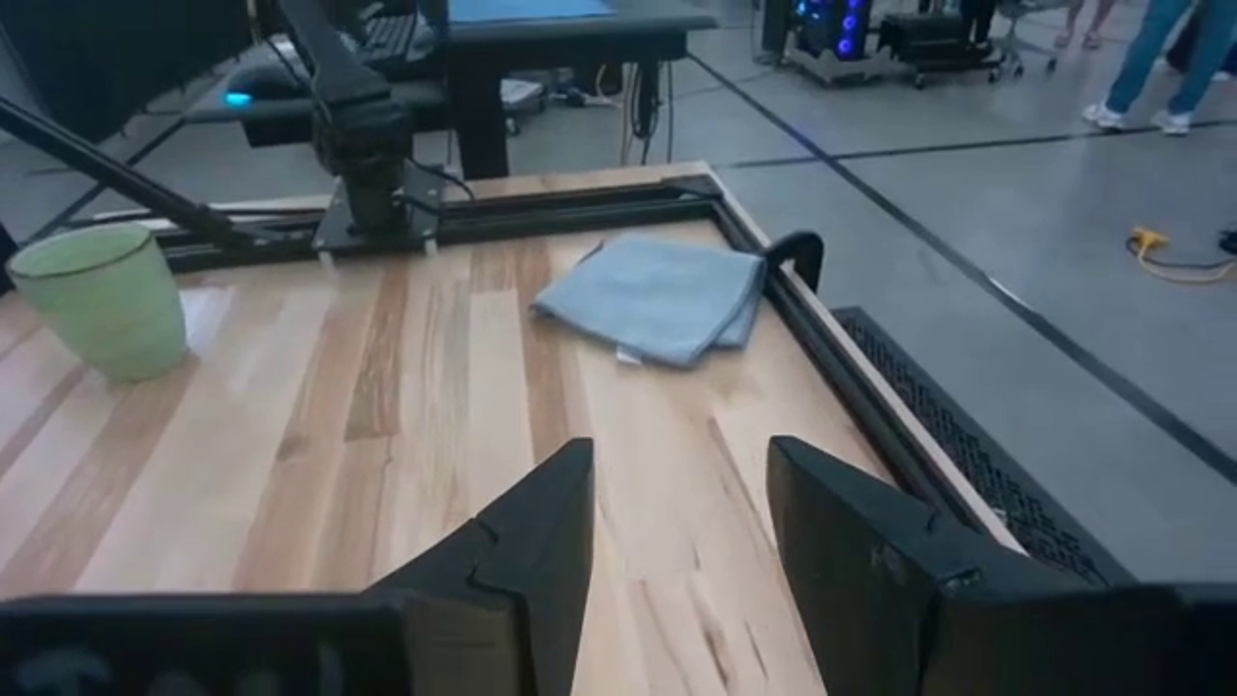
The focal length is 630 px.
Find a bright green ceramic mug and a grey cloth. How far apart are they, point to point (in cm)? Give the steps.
Bright green ceramic mug: at (91, 273), depth ≈ 43.5 cm
Grey cloth: at (660, 296), depth ≈ 55.7 cm
Difference across the image ≈ 40.4 cm
Depth difference = 55.7 - 43.5 = 12.2 cm
Straight-line distance = √(difference across the image² + depth difference²) = √(40.4² + 12.2²) = 42.2 cm
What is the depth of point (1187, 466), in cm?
148.6
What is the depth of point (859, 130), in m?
3.42
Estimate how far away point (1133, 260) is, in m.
2.25
